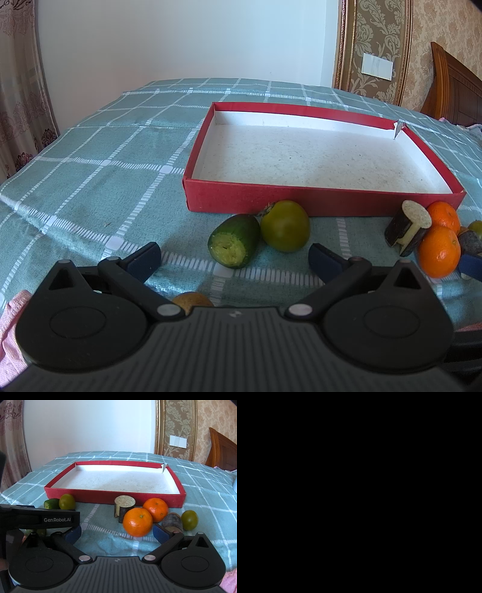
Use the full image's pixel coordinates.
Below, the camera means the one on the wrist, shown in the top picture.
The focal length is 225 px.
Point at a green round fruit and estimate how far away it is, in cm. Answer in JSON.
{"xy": [285, 226], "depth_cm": 14.1}
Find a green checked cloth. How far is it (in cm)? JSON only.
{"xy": [105, 169], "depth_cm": 23.6}
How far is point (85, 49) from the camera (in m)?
0.605
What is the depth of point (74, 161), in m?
0.252
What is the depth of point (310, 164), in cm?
23.8
